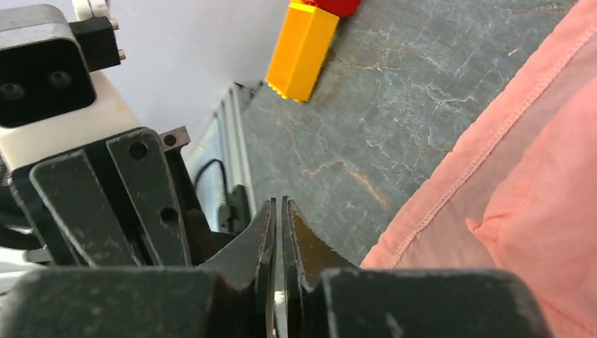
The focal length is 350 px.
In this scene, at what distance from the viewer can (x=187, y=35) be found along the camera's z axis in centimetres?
52.5

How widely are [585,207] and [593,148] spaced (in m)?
0.027

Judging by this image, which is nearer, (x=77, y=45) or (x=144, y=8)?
(x=77, y=45)

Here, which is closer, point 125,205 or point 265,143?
point 125,205

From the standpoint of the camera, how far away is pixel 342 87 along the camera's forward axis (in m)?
0.358

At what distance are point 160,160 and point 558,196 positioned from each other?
0.586 ft

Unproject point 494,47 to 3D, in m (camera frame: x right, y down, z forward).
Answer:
(0.131, -0.082, 0.238)

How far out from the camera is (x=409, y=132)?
276 millimetres

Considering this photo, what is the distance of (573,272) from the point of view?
6.34 inches

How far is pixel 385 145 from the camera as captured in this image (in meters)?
0.293

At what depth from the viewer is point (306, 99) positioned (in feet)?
1.315

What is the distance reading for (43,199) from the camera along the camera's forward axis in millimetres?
135

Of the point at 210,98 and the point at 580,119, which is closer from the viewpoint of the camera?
the point at 580,119

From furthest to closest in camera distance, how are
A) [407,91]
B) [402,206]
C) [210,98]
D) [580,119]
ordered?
[210,98]
[407,91]
[402,206]
[580,119]

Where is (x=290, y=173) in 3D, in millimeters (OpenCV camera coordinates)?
(-9, 5, 393)

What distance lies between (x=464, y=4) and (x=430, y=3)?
1.33 inches

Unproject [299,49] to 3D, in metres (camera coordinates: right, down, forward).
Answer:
(0.001, -0.128, 0.373)

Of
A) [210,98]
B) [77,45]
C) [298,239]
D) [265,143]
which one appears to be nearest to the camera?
[298,239]

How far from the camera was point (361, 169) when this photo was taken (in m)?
0.307

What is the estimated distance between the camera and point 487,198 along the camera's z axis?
8.45 inches

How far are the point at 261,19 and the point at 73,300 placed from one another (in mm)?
555

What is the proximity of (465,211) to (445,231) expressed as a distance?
0.059 ft

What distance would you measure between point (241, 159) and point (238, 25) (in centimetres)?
20.8
